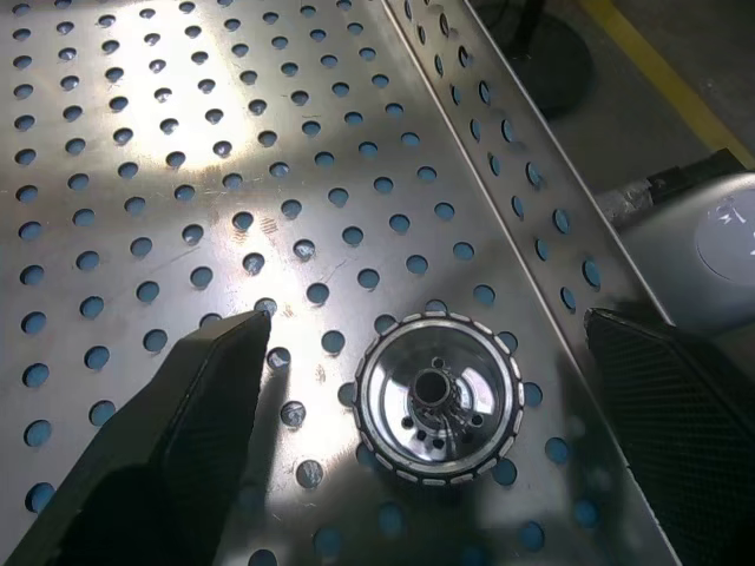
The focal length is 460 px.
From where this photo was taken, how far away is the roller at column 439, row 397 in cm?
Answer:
9.4
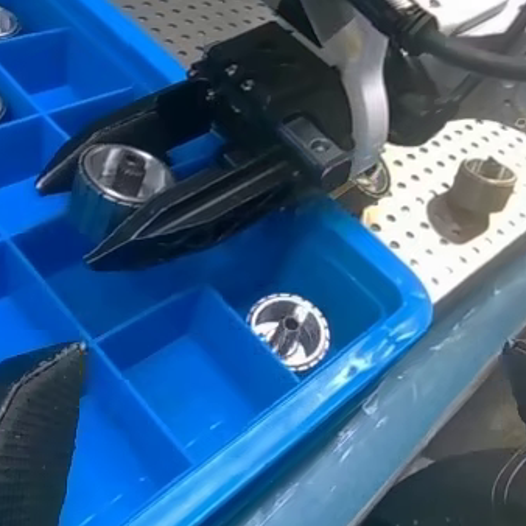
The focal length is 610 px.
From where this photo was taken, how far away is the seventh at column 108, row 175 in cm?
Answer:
20.6
